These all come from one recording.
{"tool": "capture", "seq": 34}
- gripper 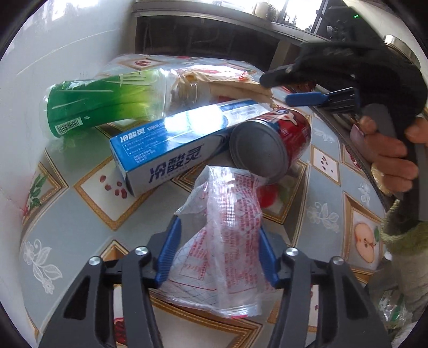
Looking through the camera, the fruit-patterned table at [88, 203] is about 0.110 meters away.
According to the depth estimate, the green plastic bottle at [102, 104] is 0.128 meters from the camera.
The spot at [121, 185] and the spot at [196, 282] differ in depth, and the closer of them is the spot at [196, 282].
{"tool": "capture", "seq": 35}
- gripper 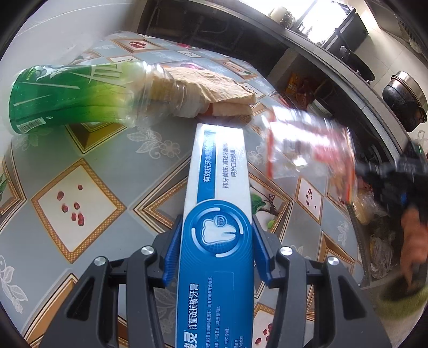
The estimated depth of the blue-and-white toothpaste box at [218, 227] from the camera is 0.097 meters.
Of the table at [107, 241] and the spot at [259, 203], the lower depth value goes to the table at [107, 241].
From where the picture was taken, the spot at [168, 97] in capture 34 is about 0.166 meters away.
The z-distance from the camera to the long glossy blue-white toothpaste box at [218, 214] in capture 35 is 0.102 meters.
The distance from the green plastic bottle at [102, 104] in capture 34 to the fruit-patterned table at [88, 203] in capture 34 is 0.100 meters.
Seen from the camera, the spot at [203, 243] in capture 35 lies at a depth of 0.091 meters.
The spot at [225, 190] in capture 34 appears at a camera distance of 0.111 meters.
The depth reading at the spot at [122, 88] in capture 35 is 0.106 meters.
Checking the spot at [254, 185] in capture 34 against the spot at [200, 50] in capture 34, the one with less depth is the spot at [254, 185] in capture 34.
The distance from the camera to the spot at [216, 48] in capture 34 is 1.091 meters.
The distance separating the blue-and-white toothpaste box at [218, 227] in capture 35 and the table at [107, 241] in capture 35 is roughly 0.083 meters.
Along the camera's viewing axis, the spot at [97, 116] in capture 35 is 0.110 meters out.
